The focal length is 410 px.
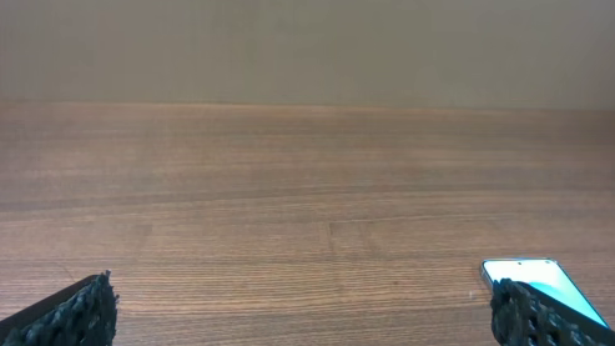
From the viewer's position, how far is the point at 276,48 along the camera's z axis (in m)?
0.58

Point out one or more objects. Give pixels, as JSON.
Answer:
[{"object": "phone", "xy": [523, 274]}]

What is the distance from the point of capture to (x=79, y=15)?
1.758 ft

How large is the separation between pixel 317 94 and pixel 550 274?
1.323ft

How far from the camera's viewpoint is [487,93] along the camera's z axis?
2.147 feet

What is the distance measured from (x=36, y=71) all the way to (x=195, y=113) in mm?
231

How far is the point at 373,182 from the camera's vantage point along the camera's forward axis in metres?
0.46

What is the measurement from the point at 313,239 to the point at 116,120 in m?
0.35

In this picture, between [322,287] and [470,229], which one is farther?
[470,229]

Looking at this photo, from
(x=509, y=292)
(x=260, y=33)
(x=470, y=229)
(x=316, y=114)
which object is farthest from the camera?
(x=316, y=114)

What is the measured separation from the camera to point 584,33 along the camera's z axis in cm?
61.2

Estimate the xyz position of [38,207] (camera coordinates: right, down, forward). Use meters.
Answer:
(-0.258, 0.033, 0.389)

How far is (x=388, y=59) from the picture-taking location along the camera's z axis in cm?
60.7

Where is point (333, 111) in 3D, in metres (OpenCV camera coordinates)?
(0.040, -0.094, 0.617)

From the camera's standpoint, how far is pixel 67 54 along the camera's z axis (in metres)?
0.56

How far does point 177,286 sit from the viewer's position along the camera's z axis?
0.32 metres

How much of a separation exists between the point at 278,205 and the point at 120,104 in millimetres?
336
